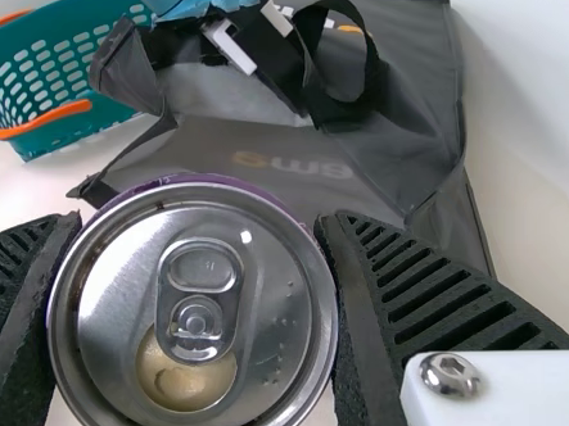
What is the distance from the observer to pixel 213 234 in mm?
94

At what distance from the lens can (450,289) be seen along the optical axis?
89 mm

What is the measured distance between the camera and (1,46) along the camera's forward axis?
693 millimetres

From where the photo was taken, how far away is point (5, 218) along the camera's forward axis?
1.787 feet

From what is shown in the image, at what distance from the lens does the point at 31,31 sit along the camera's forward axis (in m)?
0.709

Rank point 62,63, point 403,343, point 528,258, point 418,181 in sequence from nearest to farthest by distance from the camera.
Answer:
point 403,343 < point 418,181 < point 528,258 < point 62,63

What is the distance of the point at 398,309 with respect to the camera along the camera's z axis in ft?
0.285

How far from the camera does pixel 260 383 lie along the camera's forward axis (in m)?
0.096

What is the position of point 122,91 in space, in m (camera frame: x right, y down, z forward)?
(-0.099, -0.074, 0.298)

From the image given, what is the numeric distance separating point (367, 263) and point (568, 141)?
19.35 inches

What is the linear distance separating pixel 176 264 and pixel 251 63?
0.222 metres

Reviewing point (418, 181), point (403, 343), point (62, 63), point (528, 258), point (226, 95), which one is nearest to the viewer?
point (403, 343)

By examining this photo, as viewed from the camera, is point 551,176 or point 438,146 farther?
point 551,176

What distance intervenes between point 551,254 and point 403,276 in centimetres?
47.1

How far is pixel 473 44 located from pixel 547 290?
0.868 ft

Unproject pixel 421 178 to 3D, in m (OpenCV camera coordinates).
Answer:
(0.074, -0.019, 0.280)

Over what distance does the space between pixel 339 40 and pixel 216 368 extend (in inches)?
12.06

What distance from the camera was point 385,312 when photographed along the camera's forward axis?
0.086 m

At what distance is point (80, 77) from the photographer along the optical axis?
2.535 ft

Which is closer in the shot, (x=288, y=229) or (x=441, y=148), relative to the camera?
(x=288, y=229)

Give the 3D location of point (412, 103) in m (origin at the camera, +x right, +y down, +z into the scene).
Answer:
(0.078, -0.067, 0.313)

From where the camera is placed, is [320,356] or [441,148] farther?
[441,148]

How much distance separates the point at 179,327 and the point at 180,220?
0.020 meters
